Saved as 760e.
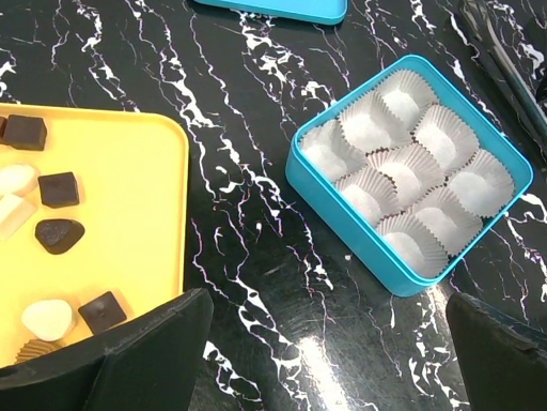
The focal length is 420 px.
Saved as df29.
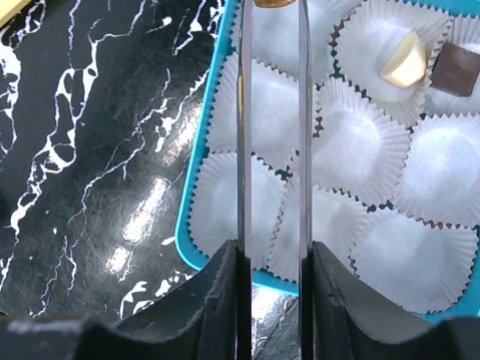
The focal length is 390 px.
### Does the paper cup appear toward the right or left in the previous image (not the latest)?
right

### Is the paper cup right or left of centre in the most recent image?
right

